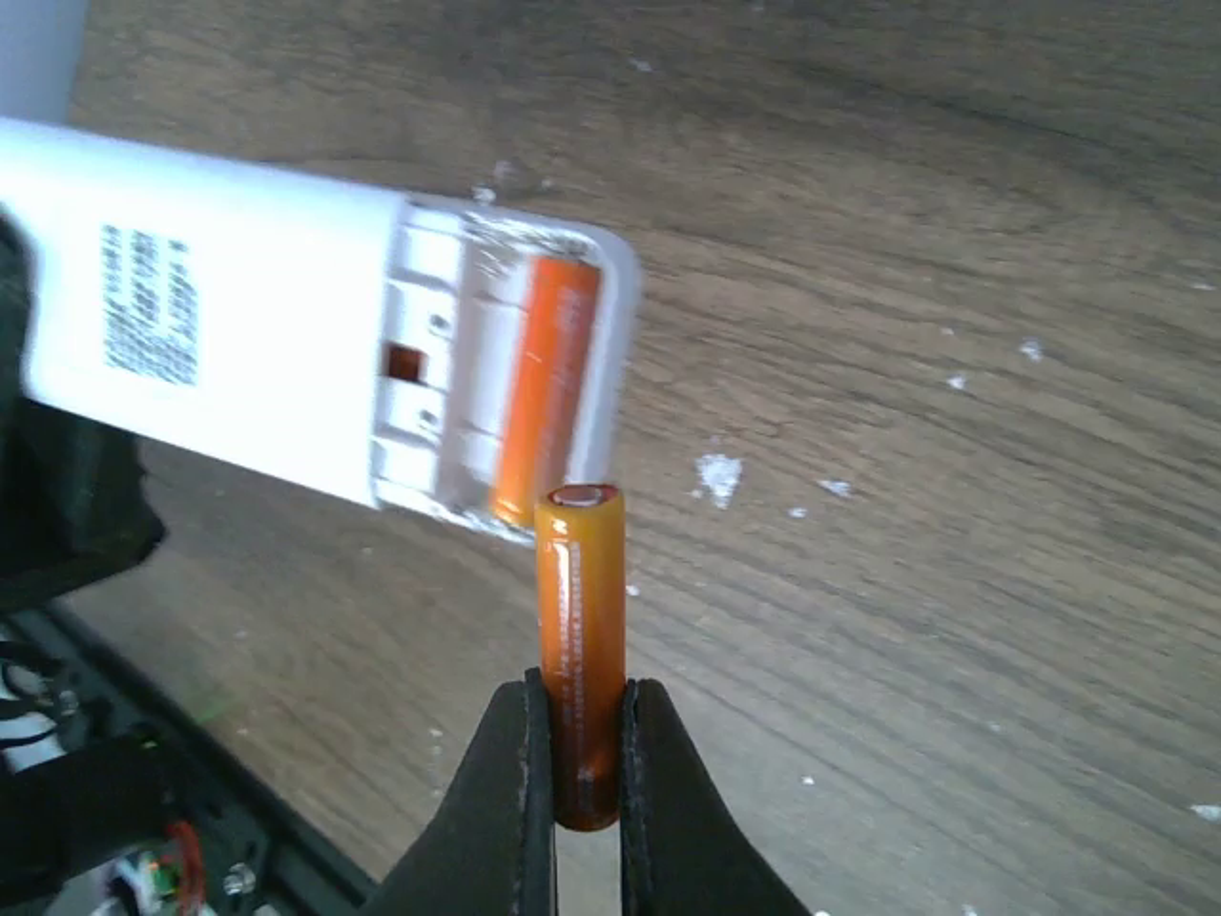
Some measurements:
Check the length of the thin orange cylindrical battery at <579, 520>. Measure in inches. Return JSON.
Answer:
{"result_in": 1.6}
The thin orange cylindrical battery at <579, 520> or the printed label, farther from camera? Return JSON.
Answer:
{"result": "printed label"}
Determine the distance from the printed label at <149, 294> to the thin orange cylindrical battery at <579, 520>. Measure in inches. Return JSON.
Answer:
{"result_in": 3.9}
